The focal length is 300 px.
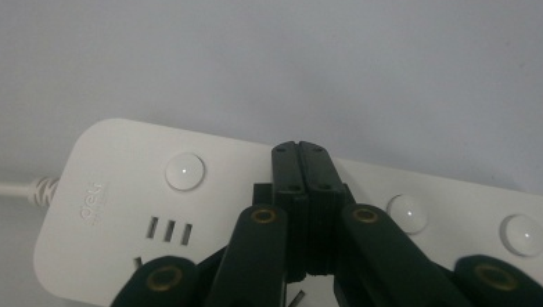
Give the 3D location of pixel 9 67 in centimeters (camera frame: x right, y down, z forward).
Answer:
(-14.3, -4.7, 15.8)

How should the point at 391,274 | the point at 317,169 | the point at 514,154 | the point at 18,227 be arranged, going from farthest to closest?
1. the point at 514,154
2. the point at 18,227
3. the point at 317,169
4. the point at 391,274

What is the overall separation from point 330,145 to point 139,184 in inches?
3.58

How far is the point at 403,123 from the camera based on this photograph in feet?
0.519

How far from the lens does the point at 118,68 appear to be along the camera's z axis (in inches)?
6.32

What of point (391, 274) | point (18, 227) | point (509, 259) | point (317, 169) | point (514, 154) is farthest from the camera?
point (514, 154)

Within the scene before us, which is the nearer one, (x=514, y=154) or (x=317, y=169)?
(x=317, y=169)

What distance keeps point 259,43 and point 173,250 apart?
0.118m

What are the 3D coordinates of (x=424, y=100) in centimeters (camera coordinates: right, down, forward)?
(8.2, -2.9, 16.2)

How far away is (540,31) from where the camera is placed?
0.177 metres

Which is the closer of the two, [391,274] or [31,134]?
[391,274]

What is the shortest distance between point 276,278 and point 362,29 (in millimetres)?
161

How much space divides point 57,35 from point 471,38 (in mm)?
237

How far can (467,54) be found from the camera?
6.74 inches

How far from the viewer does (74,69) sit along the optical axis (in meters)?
0.159

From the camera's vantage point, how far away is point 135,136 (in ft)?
0.385

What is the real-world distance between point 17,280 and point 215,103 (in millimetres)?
120

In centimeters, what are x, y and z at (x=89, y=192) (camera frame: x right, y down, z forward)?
(-6.8, 1.5, 11.1)

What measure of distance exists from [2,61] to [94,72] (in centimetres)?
5.2

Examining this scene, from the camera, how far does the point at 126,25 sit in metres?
0.168

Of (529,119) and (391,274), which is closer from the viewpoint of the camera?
(391,274)

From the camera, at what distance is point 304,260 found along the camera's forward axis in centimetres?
7.6

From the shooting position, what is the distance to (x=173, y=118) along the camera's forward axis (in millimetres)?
154
